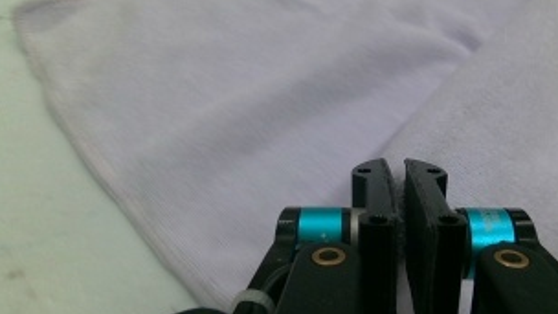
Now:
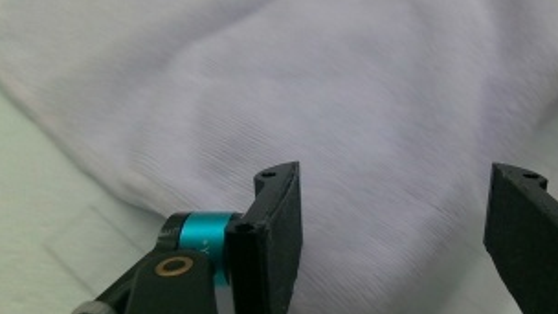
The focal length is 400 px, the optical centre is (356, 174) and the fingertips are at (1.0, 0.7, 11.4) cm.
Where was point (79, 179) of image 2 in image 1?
[162, 277]
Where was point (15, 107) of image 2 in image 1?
[100, 187]
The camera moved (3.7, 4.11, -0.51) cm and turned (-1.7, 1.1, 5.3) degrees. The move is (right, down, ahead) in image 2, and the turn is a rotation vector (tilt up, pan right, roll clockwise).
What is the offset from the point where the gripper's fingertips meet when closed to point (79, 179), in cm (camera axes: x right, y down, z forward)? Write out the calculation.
Same point in image 1: (162, 277)
Lens distortion: small
Corrected for the turn = (162, 277) rotated by (1.7, -1.1, -5.3) degrees = (164, 283)
Disparity in y = 283 - 179 = 104 px
Pixels from centre = 283 - 174 = 109 px
Depth = (focal length * move down - pixels from centre * move ahead) / disparity = (400 * 4.11 - 109 * (-0.51)) / 104 = (1644 - (-55.59)) / 104 = 1699.59 / 104 = 16.3 cm
Right of the camera = (x - centre x) * depth / focal length = (79 - 356) * 16.3 / 400 = -11.3 cm
Down from the camera = (y - centre y) * depth / focal length = (179 - 174) * 16.3 / 400 = 0.2 cm
Offset = (right, down, depth) - fingertips = (-11.3, 0.2, 16.3) - (1.0, 0.7, 11.4) = (-12.3, -0.5, 4.9) cm
Between the fingers? no
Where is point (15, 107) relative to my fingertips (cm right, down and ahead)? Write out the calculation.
Same point in image 1: (100, 187)
Lens distortion: small
Corrected for the turn = (100, 187) rotated by (1.7, -1.1, -5.3) degrees = (91, 199)
Disparity in y = 199 - 107 = 92 px
Pixels from centre = 199 - 174 = 25 px
Depth = (focal length * move down - pixels from centre * move ahead) / disparity = (400 * 4.11 - 25 * (-0.51)) / 92 = (1644 - (-12.75)) / 92 = 1656.75 / 92 = 18.0 cm
Right of the camera = (x - centre x) * depth / focal length = (15 - 356) * 18.0 / 400 = -15.3 cm
Down from the camera = (y - centre y) * depth / focal length = (107 - 174) * 18.0 / 400 = -3.0 cm
Offset = (right, down, depth) - fingertips = (-15.3, -3.0, 18.0) - (1.0, 0.7, 11.4) = (-16.3, -3.7, 6.6) cm
Between the fingers? no
